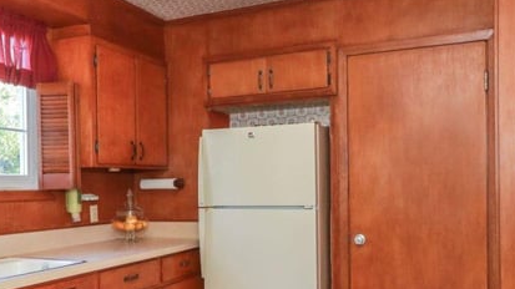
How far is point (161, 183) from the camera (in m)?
3.68
